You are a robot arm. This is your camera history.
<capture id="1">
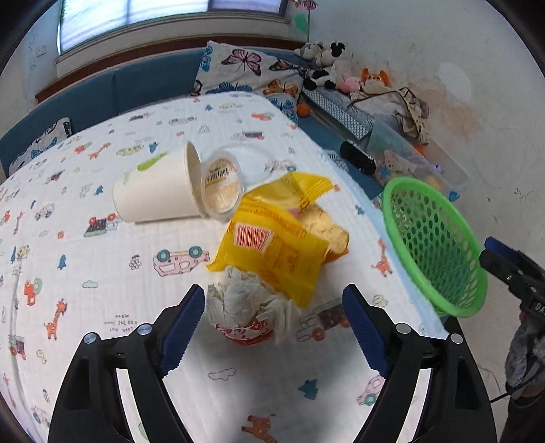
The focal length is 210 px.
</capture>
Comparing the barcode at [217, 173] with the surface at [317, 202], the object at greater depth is the surface at [317, 202].
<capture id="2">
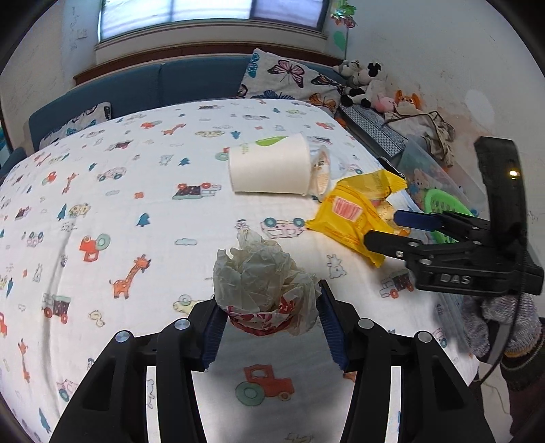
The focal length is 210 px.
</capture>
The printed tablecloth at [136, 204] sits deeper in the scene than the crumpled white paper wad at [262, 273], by 12 cm.
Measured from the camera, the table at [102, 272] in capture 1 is 15 cm away.
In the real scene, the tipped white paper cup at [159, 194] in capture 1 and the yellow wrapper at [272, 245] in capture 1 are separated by 10 cm, point to point.
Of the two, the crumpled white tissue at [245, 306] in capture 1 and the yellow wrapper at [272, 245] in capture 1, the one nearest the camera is the crumpled white tissue.
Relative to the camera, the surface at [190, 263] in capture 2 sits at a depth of 18 cm.
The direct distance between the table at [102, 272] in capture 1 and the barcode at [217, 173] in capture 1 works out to 16 cm.
